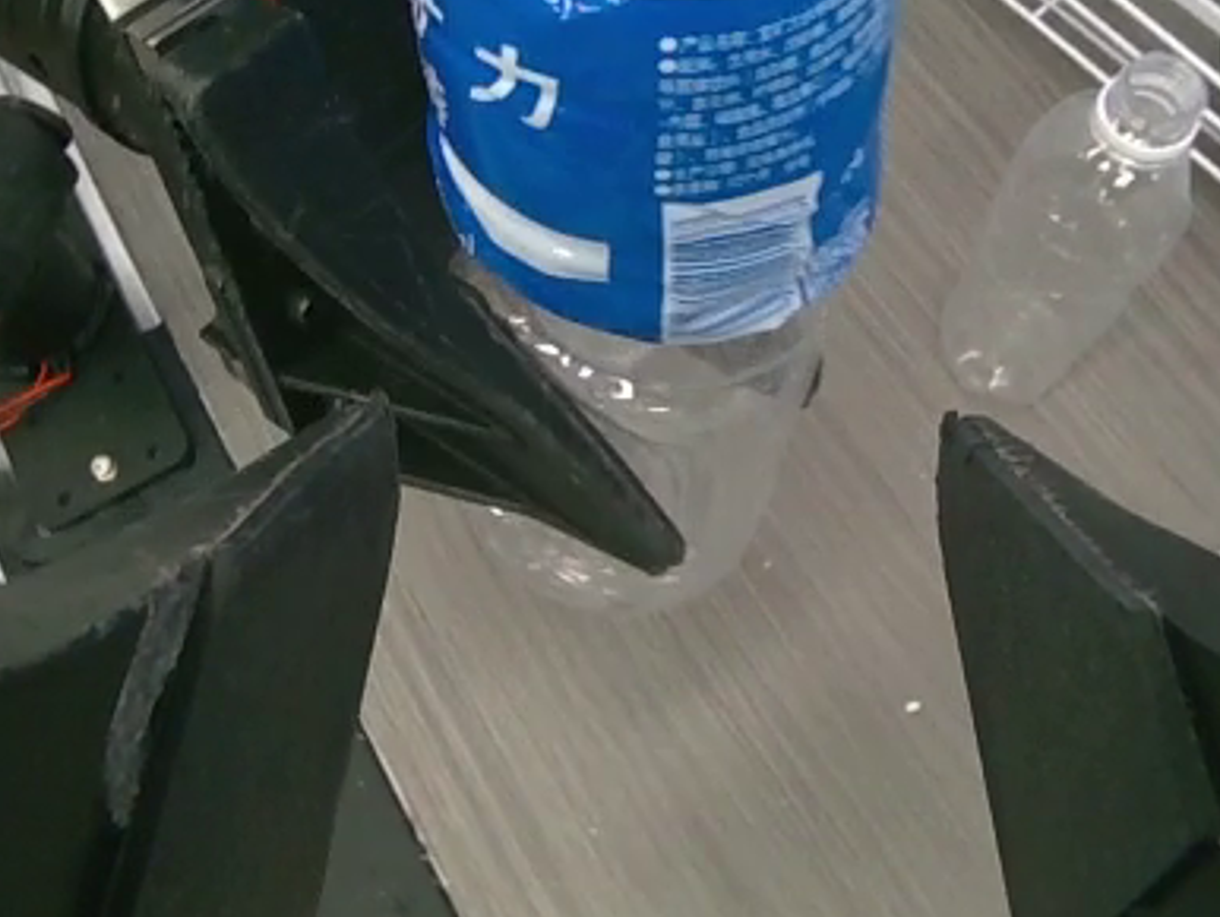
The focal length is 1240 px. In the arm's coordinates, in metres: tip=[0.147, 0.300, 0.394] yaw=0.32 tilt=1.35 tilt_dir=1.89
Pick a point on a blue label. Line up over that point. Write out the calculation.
Blue label: pixel (655, 159)
Spot straight below the gripper: (675, 767)
Error right in the picture ≈ -0.001 m
Error up in the picture ≈ 0.029 m
Picture right, in the arm's axes = (cos(yaw), sin(yaw)) = (cos(0.32), sin(0.32)) = (0.949, 0.315)
Picture up, in the arm's axes = (-sin(yaw), cos(yaw)) = (-0.315, 0.949)
Move = error right × picture right + error up × picture up = -0.001 × (0.949, 0.315) + 0.029 × (-0.315, 0.949) = (-0.010, 0.027) m
New position = tip + move = (0.147, 0.300) + (-0.010, 0.027) = (0.137, 0.327) m
Distance to move = √((-0.010)² + 0.027²) = 0.029 m
Lined up already (within 0.02 m)? 0.029 ≥ 0.02, so no
